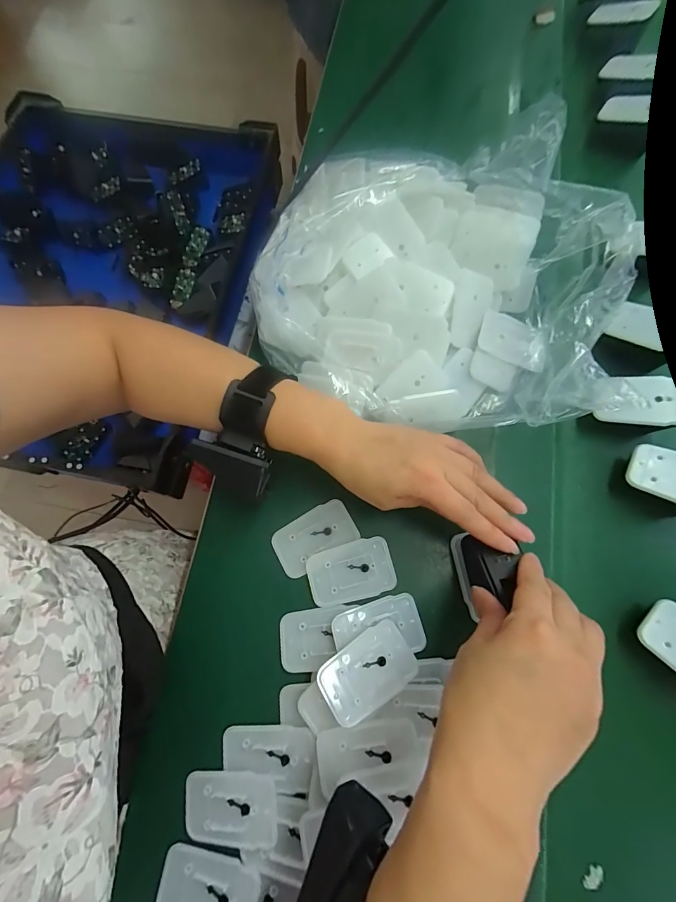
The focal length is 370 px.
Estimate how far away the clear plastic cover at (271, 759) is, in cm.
27.0
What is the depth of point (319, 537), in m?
0.32
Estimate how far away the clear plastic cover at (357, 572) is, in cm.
30.9
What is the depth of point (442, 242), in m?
0.27
